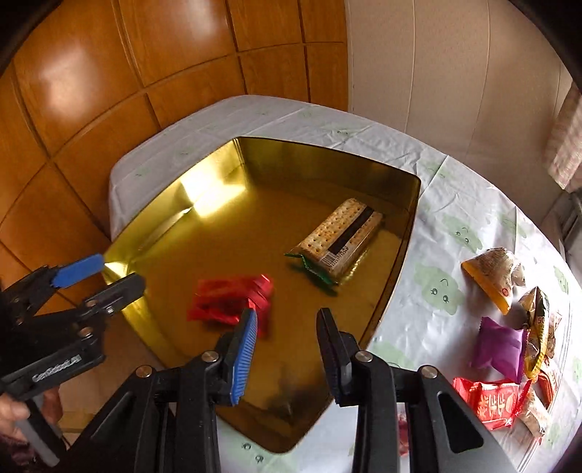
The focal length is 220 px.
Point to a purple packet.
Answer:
(500, 349)

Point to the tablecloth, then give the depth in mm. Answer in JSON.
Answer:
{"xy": [437, 204], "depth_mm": 241}

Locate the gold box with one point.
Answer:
[407, 225]

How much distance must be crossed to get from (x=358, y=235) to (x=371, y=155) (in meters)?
0.186

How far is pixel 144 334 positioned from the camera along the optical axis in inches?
5.91

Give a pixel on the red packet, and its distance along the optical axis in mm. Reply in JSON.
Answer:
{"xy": [233, 300], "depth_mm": 179}

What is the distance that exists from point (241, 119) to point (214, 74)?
1.261 ft

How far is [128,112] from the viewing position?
47.7 centimetres

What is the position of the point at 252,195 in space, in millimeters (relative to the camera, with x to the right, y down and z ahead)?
(-44, -78, 289)

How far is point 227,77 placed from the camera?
2.092ft

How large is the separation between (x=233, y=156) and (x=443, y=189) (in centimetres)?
32.1

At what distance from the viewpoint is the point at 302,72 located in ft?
2.715

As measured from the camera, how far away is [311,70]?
2.779 ft

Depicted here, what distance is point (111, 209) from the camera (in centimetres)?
36.0

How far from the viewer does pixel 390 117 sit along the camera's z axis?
1057 mm

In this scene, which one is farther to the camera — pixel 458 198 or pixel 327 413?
pixel 458 198

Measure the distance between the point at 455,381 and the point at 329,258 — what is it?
160mm

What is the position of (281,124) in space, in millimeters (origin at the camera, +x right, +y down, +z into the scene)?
(-10, -272, 415)

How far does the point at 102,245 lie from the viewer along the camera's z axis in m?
0.650

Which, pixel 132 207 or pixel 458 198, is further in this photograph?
pixel 132 207

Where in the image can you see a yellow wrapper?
(538,328)

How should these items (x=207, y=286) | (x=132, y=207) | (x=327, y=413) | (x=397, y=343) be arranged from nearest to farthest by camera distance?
1. (x=327, y=413)
2. (x=397, y=343)
3. (x=207, y=286)
4. (x=132, y=207)

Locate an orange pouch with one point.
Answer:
(493, 271)
